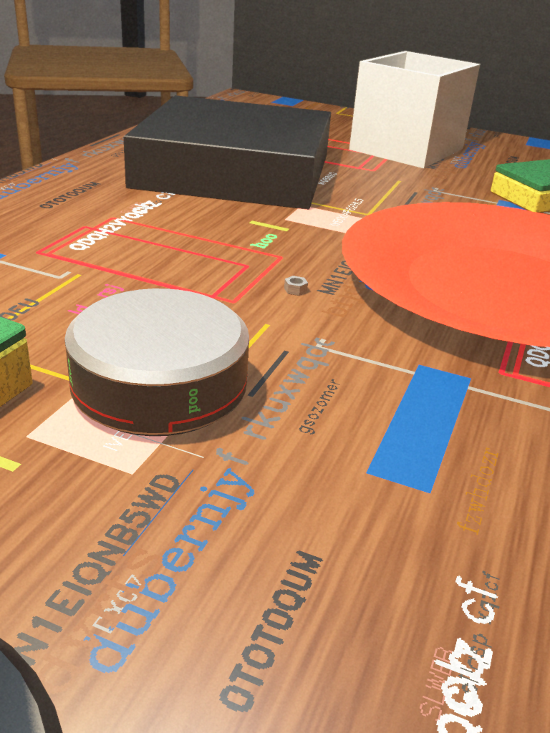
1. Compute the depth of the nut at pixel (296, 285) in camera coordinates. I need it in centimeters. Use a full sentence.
Looking through the camera, the nut at pixel (296, 285) is about 44.8 centimeters away.
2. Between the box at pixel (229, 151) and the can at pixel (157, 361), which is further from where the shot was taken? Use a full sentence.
For the can at pixel (157, 361) versus the box at pixel (229, 151), the deeper object is the box.
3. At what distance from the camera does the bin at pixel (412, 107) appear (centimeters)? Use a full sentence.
Looking through the camera, the bin at pixel (412, 107) is about 67.6 centimeters away.
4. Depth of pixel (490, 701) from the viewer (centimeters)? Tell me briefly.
The camera sees pixel (490, 701) at a depth of 22.6 centimeters.
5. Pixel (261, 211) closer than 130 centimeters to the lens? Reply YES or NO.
YES
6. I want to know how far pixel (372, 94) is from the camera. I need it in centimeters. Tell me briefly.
From the lens, pixel (372, 94) is about 69.3 centimeters away.
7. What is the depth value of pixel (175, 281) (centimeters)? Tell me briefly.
The camera depth at pixel (175, 281) is 45.7 centimeters.
